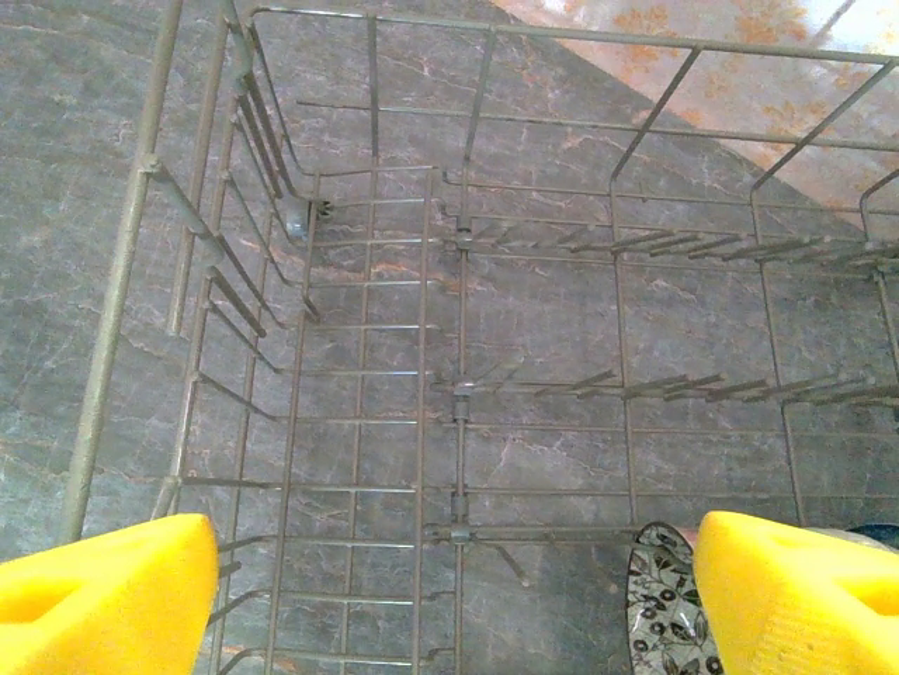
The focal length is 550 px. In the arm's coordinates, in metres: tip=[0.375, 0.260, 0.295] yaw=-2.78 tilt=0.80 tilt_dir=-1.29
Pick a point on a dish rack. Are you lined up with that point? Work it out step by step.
Dish rack: pixel (363, 345)
Going straight down, the gripper lands at: (423, 532)
Offset right in the picture ≈ -0.042 m
Offset up in the picture ≈ 0.124 m
Picture right, in the arm's axes = (cos(yaw), sin(yaw)) = (cos(-2.78), sin(-2.78)) = (-0.935, -0.354)
Picture up, in the arm's axes = (-sin(yaw), cos(yaw)) = (0.354, -0.935)
Move = offset right * picture right + offset up * picture up = -0.042 * (-0.935, -0.354) + 0.124 * (0.354, -0.935) = (0.083, -0.101) m
Goal = tip + move = (0.375, 0.260) + (0.083, -0.101) = (0.458, 0.159) m
Length of the move = sqrt(0.083^2 + (-0.101)^2) = 0.131 m
Lined up (within 0.02 m)? 0.131 >= 0.02, so no
